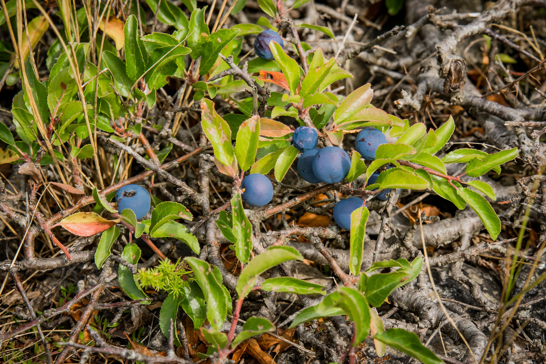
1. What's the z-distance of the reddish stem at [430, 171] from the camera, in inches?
It's 6.7 in away.
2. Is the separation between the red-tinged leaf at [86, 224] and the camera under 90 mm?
No
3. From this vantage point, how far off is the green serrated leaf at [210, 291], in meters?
The green serrated leaf at [210, 291] sits about 0.142 m away.
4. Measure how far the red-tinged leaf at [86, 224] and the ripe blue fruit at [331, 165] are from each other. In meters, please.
Around 0.091 m, point to point.
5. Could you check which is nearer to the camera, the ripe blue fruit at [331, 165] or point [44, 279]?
Closer: the ripe blue fruit at [331, 165]
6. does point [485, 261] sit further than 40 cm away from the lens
No
